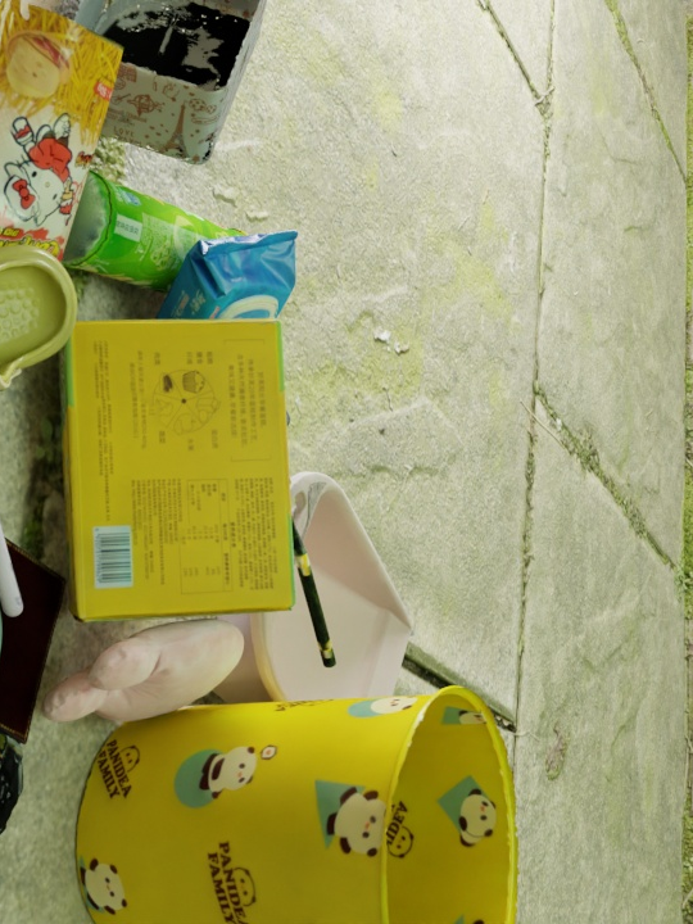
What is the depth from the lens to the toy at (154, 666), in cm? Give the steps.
Opposite edges: (42, 709), (243, 641)
Actual size across the line of sight ≈ 15.0 cm
Size in pixels = √((243 - 42)² + (709 - 641)²) = 212 px
Focal length ≈ 1180 px
Depth = focal length × actual size / size in pixels = 1180 × 15.0 / 212 = 83.5 cm
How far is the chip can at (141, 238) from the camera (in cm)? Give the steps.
Opposite edges: (91, 171), (239, 233)
Actual size across the line of sight ≈ 12.4 cm
Size in pixels = √((239 - 91)² + (233 - 171)²) = 160 px
Depth = focal length × actual size / size in pixels = 1180 × 12.4 / 160 = 91.5 cm
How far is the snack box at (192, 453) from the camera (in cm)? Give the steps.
Opposite edges: (177, 320), (177, 618)
Actual size across the line of sight ≈ 21.3 cm
Size in pixels = 618 - 320 = 298 px
Depth = focal length × actual size / size in pixels = 1180 × 21.3 / 298 = 84.3 cm
